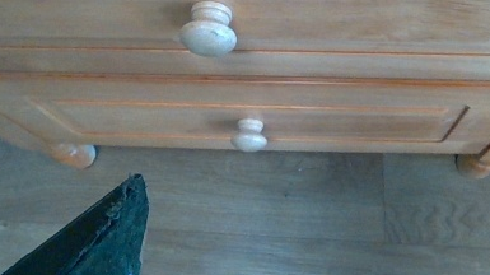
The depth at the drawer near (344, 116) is 35.0 cm.
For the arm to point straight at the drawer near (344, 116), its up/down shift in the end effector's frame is 13.0 cm down.
